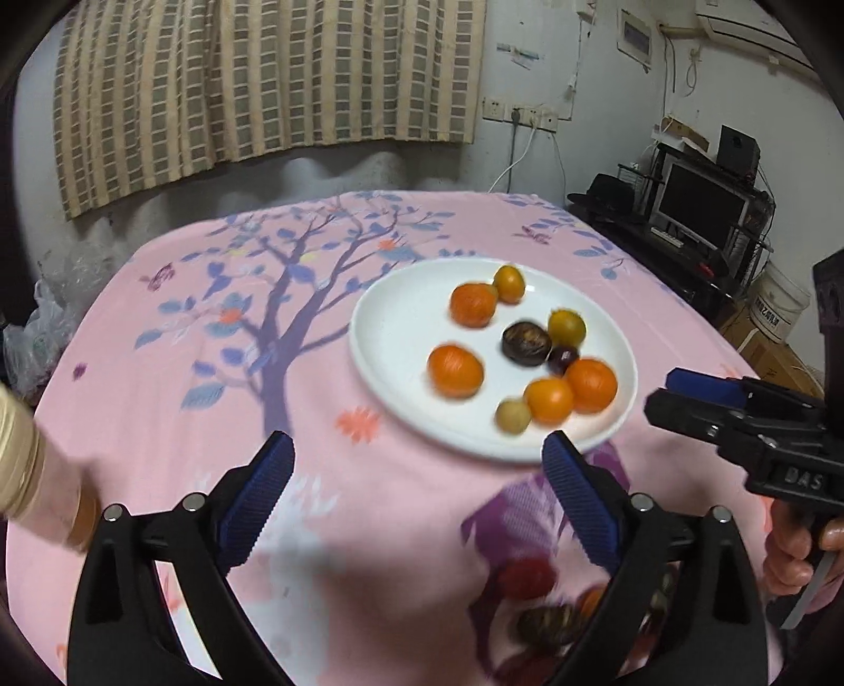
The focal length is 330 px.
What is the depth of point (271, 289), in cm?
34.8
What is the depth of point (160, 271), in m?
0.373
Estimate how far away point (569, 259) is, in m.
0.452
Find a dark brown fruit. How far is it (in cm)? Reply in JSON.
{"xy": [526, 341], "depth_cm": 26.7}
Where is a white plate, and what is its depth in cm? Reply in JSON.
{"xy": [400, 320], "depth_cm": 30.8}
